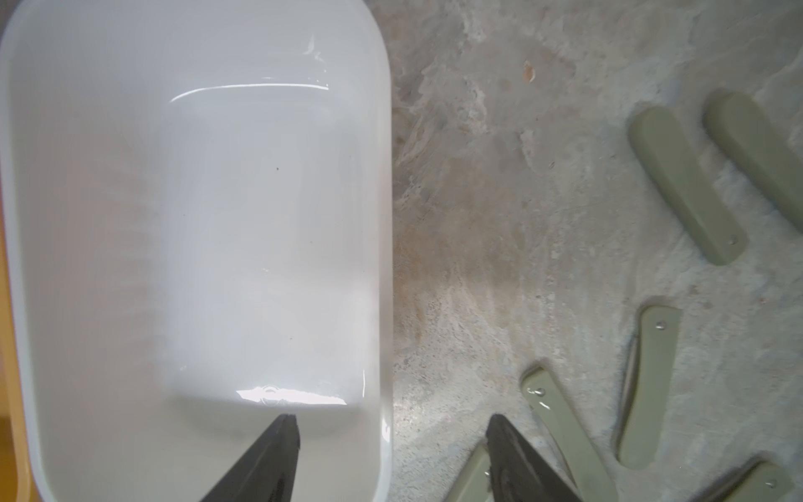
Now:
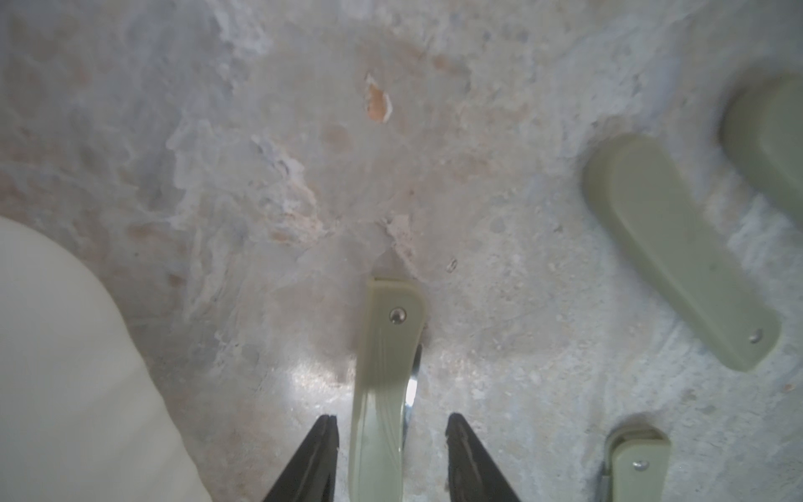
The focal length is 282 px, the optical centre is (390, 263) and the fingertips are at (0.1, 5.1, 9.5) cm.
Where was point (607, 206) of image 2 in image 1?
[643, 146]
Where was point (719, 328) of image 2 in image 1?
[710, 230]
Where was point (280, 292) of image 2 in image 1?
[453, 160]
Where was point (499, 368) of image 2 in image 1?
[570, 238]
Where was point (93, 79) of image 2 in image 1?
[400, 37]
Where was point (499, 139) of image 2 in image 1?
[586, 101]
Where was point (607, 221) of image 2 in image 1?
[642, 156]
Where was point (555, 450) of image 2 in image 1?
[601, 313]
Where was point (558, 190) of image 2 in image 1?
[614, 134]
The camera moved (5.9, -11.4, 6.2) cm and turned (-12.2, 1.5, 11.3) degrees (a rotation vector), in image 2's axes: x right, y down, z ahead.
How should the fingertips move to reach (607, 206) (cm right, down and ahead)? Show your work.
Match in image 1: (643, 146)
Lens distortion: small
Without the rotation = (643, 146) rotated by (12.2, -1.5, -11.3) degrees = (628, 16)
Parallax in y = 16 - 206 = -190 px
Pixels from centre = 16 - 263 = -247 px
Depth = (focal length * move down - pixels from centre * move ahead) / parallax = (282 * (-11.4) - (-247) * 6.2) / (-190) = (-3214.8 - (-1531.4)) / (-190) = -1683.4 / (-190) = 8.9 cm
Right of the camera = (x - centre x) * depth / focal length = (607 - 390) * 8.9 / 282 = 6.8 cm
Down from the camera = (y - centre y) * depth / focal length = (206 - 263) * 8.9 / 282 = -1.8 cm
From the fingertips = (right, down, depth) - fingertips = (6.8, -1.8, 8.9) - (0.1, 5.1, 9.5) = (6.7, -6.9, -0.6) cm
Between the fingers? no
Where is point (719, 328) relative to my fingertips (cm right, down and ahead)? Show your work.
Match in image 1: (710, 230)
Lens distortion: small
Without the rotation = (710, 230) rotated by (12.2, -1.5, -11.3) degrees = (697, 103)
Parallax in y = 103 - 328 = -225 px
Pixels from centre = 103 - 263 = -160 px
Depth = (focal length * move down - pixels from centre * move ahead) / parallax = (282 * (-11.4) - (-160) * 6.2) / (-225) = (-3214.8 - (-992)) / (-225) = -2222.8 / (-225) = 9.9 cm
Right of the camera: about 11.6 cm
Down from the camera: about 2.1 cm
From the fingertips = (right, down, depth) - fingertips = (11.6, 2.1, 9.9) - (0.1, 5.1, 9.5) = (11.5, -3.0, 0.4) cm
Between the fingers? no
